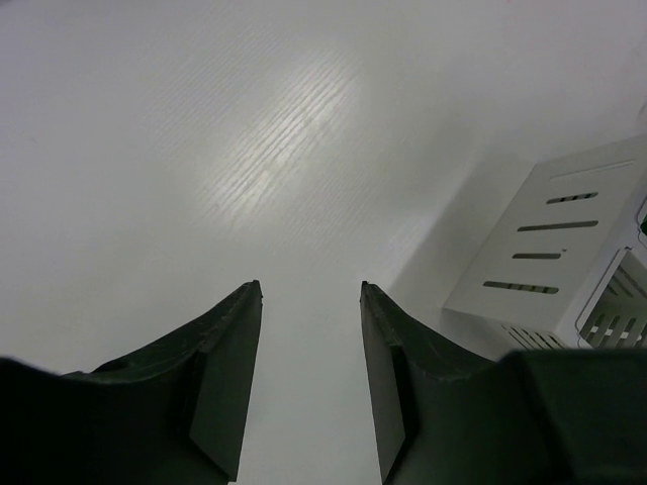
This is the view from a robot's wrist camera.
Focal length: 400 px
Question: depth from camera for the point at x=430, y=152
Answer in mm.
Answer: 375 mm.

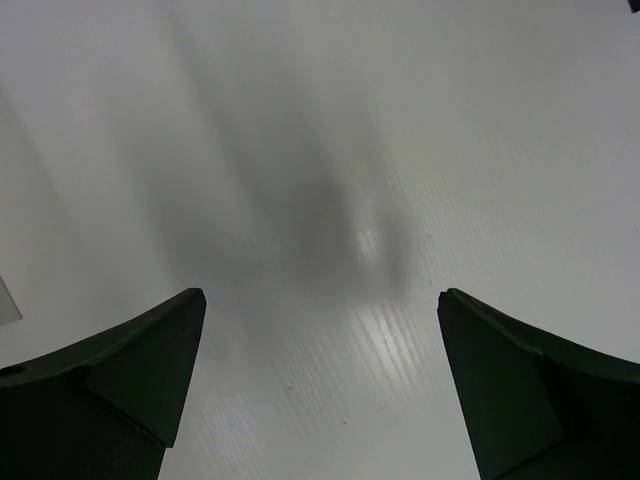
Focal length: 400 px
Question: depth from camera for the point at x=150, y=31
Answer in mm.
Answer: 227 mm.

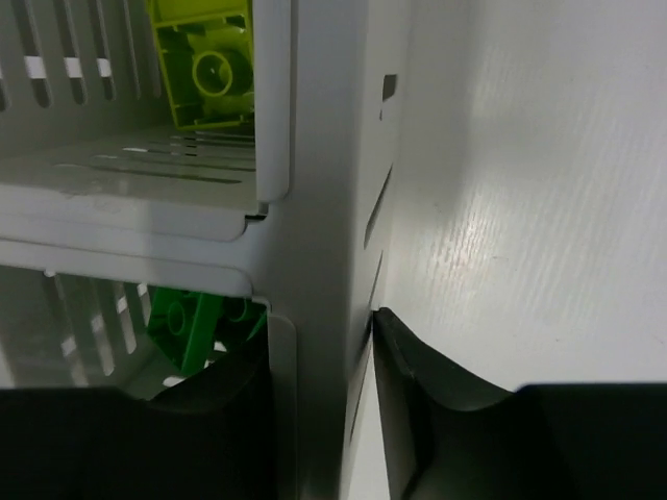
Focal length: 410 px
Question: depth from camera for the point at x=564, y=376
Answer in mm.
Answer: 220 mm.

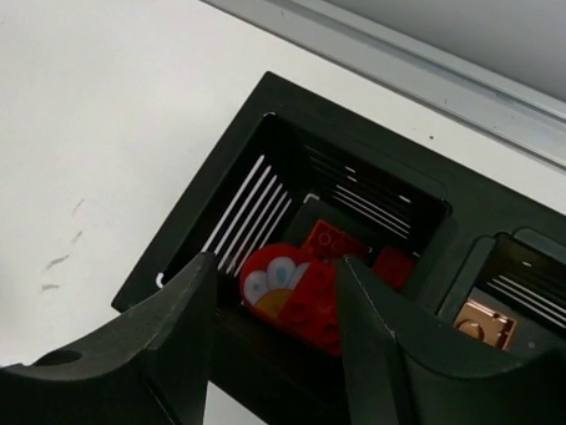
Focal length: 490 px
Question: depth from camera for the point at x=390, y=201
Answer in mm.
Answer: 196 mm.

